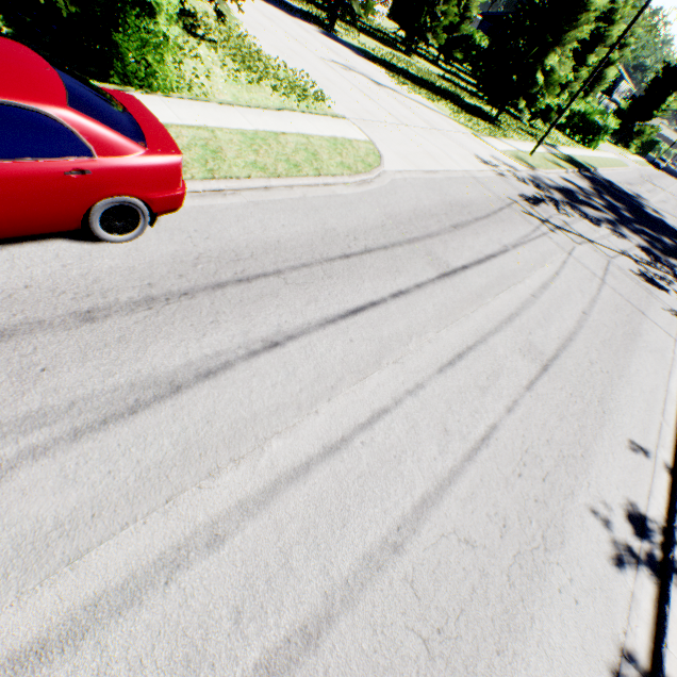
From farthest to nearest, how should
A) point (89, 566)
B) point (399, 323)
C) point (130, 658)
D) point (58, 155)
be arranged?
point (399, 323) → point (58, 155) → point (89, 566) → point (130, 658)

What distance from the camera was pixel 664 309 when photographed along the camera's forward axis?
1174 centimetres

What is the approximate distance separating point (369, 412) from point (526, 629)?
2.67 meters

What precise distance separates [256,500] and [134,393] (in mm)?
1629

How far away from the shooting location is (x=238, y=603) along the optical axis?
9.02 ft

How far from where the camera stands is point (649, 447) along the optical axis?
20.6 feet

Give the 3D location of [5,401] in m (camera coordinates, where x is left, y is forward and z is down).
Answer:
(2.93, 3.00, 0.56)

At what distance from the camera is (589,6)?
18384 mm

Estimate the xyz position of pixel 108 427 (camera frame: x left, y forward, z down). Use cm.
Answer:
(214, 317, 83)

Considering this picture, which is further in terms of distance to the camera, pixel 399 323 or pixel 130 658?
pixel 399 323

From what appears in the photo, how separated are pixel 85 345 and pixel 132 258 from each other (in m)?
1.48

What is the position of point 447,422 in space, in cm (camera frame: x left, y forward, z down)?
(-153, 479, 118)

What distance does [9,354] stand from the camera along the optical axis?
3240 mm

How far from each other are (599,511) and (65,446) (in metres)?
6.54

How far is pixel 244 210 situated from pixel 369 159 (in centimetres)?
527

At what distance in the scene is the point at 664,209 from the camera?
94.2ft

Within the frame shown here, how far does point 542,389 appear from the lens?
20.1 feet

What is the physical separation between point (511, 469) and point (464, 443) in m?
0.75

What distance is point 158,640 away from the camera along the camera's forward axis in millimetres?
2458

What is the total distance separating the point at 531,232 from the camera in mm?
11395

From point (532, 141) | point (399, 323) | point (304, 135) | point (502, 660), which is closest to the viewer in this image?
point (502, 660)

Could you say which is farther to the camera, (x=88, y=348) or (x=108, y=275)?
(x=108, y=275)
